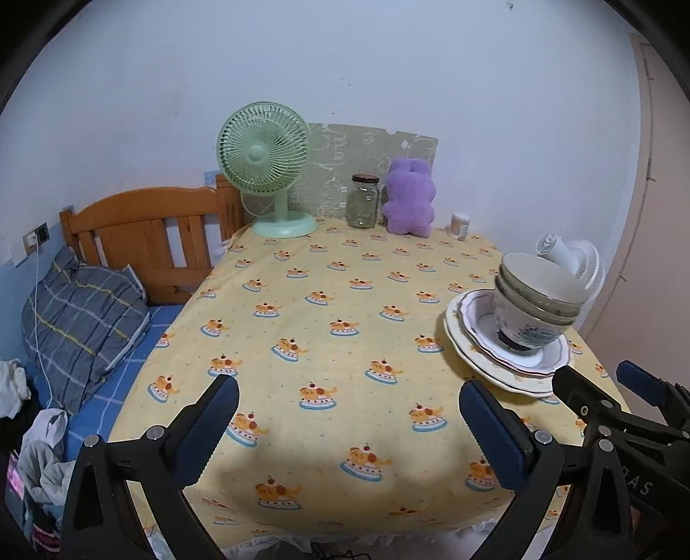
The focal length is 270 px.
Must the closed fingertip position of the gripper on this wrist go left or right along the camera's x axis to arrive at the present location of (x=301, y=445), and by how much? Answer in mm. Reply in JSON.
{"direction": "left", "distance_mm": 42}

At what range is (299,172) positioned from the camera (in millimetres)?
507

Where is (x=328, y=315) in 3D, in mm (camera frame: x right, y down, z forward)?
(-27, 21, 376)

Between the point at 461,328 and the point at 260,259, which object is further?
the point at 260,259

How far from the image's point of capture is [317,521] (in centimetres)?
15.3

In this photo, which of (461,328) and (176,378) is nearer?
(176,378)

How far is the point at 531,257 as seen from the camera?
303 millimetres

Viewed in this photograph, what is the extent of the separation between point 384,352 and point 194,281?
802 millimetres

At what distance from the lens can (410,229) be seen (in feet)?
2.209

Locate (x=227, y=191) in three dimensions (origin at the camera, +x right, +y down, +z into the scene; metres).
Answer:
(-0.345, -0.317, 0.662)

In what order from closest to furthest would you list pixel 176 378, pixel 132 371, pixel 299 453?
1. pixel 299 453
2. pixel 176 378
3. pixel 132 371

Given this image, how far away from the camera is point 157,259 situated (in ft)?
2.548

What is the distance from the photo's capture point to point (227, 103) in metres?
0.540

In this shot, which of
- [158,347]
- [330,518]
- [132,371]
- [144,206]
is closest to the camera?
[330,518]

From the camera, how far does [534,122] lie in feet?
1.819

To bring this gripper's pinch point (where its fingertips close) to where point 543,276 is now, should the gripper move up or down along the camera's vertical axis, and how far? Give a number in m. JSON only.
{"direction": "up", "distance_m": 0.068}

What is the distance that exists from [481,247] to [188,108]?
96.4 cm

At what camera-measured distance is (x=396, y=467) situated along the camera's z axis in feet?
0.652

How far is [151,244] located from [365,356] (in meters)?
0.883

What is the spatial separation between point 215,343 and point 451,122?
793 mm

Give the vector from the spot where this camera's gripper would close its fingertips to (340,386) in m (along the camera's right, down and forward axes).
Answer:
(-0.008, 0.058, 0.146)

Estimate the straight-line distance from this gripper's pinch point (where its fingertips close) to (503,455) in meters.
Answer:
0.085

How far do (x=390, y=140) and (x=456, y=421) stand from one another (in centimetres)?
69.8

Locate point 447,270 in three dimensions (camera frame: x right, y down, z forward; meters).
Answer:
(0.210, -0.064, 0.530)

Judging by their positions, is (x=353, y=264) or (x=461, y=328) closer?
(x=461, y=328)

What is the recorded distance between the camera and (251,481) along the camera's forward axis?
17.5cm

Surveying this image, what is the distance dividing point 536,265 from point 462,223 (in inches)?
16.37
